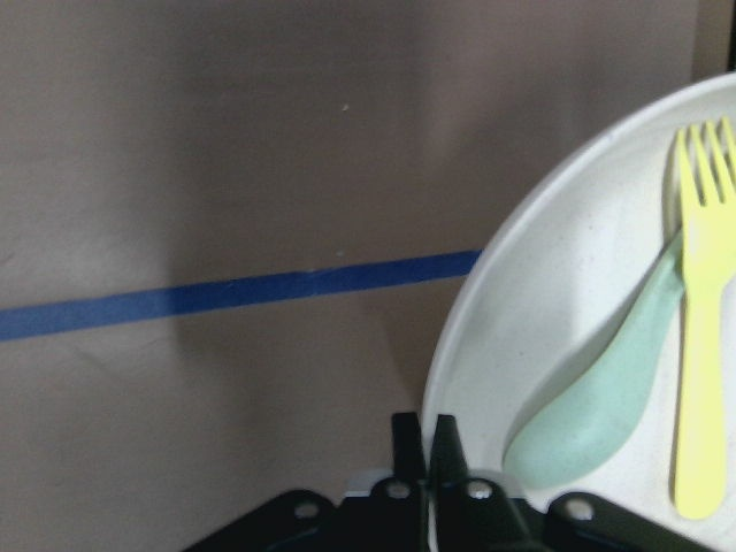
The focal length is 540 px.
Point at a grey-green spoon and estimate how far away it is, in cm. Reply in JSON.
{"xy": [591, 419], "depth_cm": 18.6}
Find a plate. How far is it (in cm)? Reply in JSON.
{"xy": [547, 292], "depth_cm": 17.2}
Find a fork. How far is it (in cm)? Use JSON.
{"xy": [708, 194], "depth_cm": 17.0}
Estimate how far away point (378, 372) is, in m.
0.229
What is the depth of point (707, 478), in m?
0.204
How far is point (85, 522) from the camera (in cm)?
20.2
